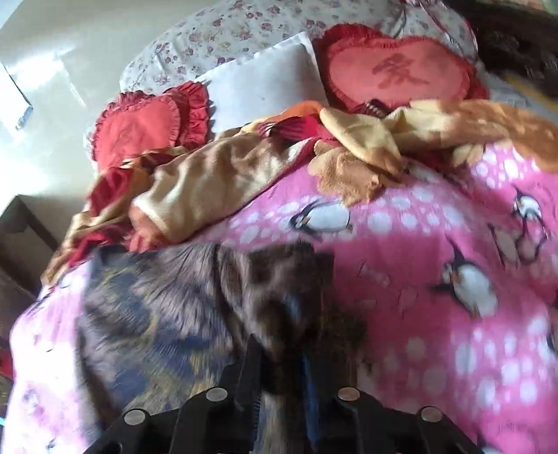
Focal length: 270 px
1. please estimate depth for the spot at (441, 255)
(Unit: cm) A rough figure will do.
Close to 16 cm.
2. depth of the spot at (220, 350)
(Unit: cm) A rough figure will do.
Close to 13 cm.
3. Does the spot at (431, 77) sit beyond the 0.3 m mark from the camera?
yep
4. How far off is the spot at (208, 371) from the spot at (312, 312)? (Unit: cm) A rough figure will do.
Roughly 7 cm.
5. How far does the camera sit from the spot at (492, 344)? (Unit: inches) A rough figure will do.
Looks like 5 in.
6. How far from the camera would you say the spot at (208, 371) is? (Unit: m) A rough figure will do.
The depth is 0.13 m.
